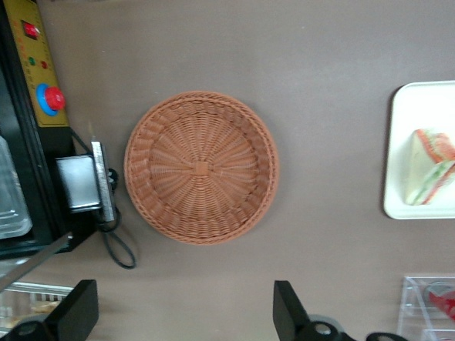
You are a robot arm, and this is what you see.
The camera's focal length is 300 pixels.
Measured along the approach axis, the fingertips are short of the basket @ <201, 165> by 44.7 cm.
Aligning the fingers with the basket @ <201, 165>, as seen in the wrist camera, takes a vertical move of 2.6 cm up.
